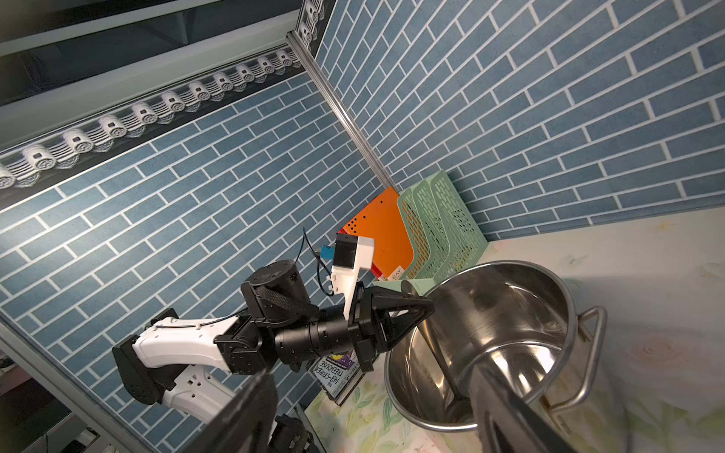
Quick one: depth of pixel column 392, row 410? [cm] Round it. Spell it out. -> Fifty-four centimetres.
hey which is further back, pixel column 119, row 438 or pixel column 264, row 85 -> Pixel column 264, row 85.
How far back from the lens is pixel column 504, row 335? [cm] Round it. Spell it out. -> Forty-seven centimetres.
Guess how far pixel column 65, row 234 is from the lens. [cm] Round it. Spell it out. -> Sixty-one centimetres.
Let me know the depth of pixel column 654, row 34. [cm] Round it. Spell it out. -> Forty centimetres.
